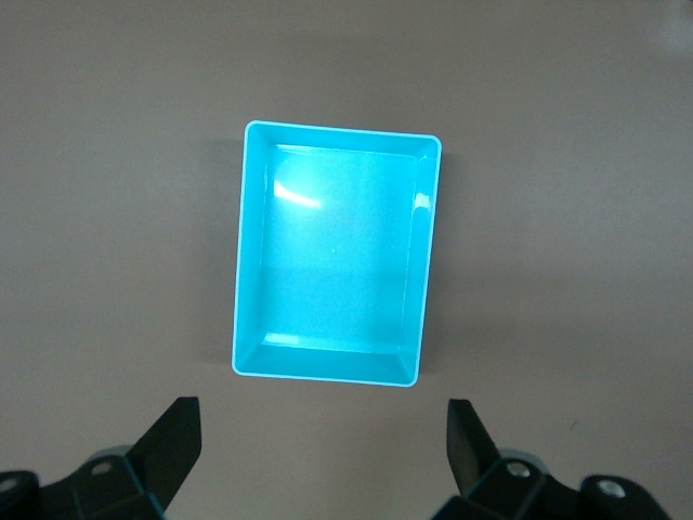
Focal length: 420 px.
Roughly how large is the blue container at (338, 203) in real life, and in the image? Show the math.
Real size ≈ 32.6 cm
Edge pixels: (323, 380), (344, 129)
Size in pixels = √((344 - 323)² + (380 - 129)²) = 252 px
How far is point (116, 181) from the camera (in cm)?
60.9
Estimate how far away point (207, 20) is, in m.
0.588
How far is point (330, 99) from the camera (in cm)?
60.4
